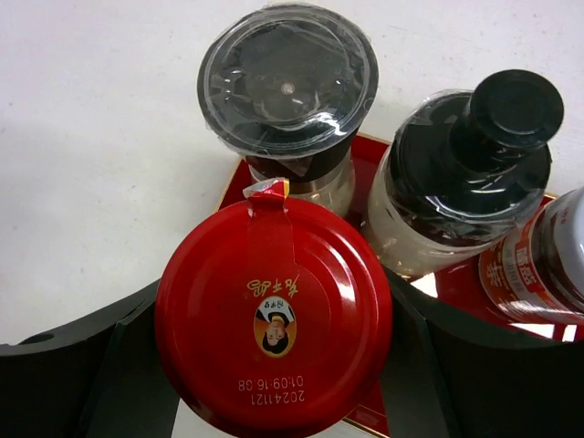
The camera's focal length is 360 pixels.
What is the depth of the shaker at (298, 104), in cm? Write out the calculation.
Actual size ≈ 6.0 cm
Endpoints: (197, 81), (363, 119)
Size in pixels = sqrt((363 - 197)^2 + (119 - 81)^2) = 170 px
Depth = focal length * actual size / size in pixels = 360 * 6.0 / 170 = 12.7 cm
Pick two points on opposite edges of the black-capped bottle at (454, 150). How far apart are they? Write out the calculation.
Actual size ≈ 6.0 cm
Endpoints: (429, 98), (499, 239)
Size in pixels = sqrt((499 - 429)^2 + (239 - 98)^2) = 157 px
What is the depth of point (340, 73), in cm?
11.8
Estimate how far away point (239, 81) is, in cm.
12.2
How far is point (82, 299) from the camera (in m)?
0.25
